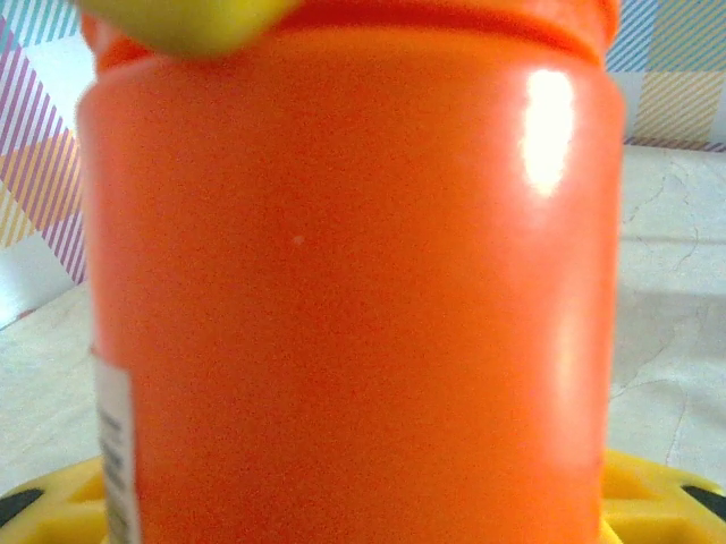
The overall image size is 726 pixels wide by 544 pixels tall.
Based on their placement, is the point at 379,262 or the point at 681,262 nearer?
the point at 379,262

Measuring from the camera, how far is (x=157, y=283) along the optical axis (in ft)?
0.153

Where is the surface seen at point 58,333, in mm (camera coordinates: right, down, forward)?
(-324, 65, 479)

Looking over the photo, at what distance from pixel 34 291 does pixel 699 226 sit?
2.389ft

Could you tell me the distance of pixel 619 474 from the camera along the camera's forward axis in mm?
66

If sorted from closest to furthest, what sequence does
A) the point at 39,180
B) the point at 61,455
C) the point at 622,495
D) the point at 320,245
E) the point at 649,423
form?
the point at 320,245, the point at 622,495, the point at 649,423, the point at 61,455, the point at 39,180

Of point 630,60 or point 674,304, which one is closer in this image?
point 674,304

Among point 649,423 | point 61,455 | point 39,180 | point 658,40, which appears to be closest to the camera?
point 649,423

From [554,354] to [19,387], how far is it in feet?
1.690

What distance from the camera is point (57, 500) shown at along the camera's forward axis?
0.060m

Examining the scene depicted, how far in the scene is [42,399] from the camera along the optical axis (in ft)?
1.316

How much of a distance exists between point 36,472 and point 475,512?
409 mm

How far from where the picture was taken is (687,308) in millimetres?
350

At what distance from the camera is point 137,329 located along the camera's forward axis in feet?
0.158

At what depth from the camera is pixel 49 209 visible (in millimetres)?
519

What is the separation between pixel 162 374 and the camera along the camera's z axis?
0.048 m

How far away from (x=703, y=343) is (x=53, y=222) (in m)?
0.657

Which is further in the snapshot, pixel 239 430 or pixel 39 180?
pixel 39 180

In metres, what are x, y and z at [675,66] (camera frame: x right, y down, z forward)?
(0.406, -0.264, 0.561)

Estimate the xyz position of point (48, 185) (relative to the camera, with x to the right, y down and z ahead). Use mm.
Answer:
(-358, -103, 512)

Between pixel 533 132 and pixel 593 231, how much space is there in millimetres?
14

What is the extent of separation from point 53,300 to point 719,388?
656 millimetres

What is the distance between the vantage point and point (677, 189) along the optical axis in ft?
1.592
